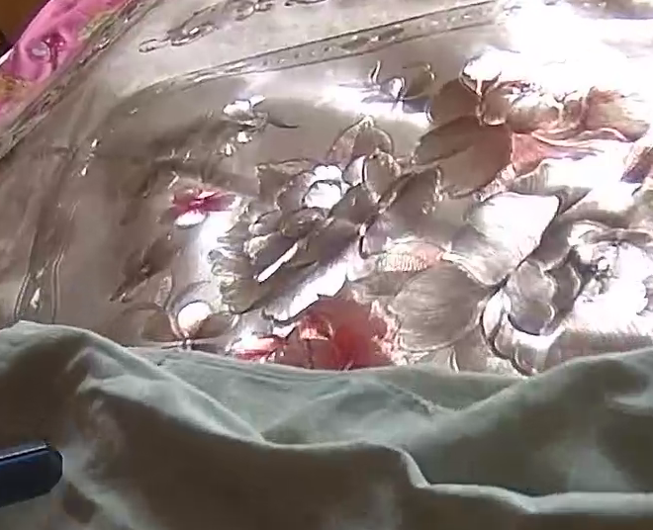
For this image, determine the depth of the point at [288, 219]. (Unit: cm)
34 cm
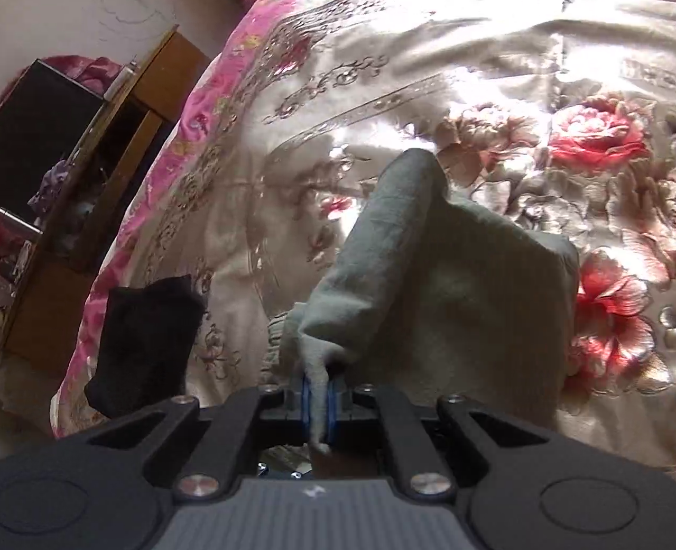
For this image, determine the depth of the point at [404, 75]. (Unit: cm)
45 cm
